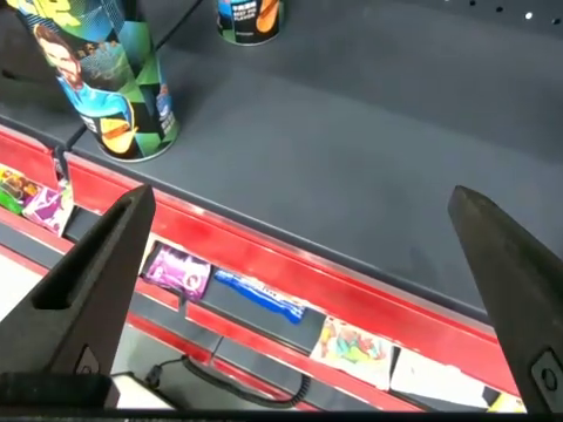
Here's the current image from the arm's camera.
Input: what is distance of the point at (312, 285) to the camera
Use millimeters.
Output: about 268mm
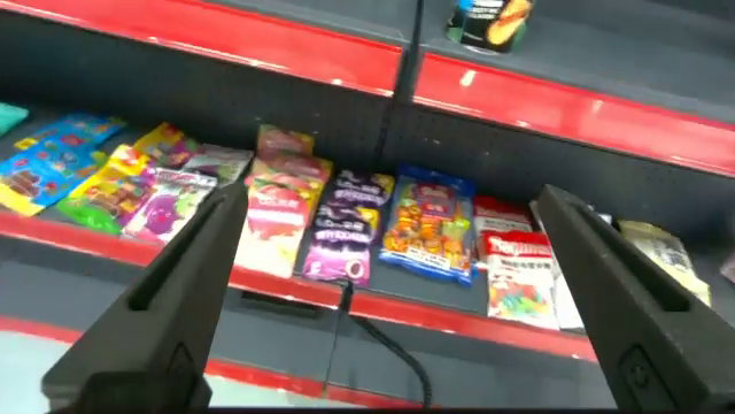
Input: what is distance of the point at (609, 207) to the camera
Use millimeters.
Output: about 803mm
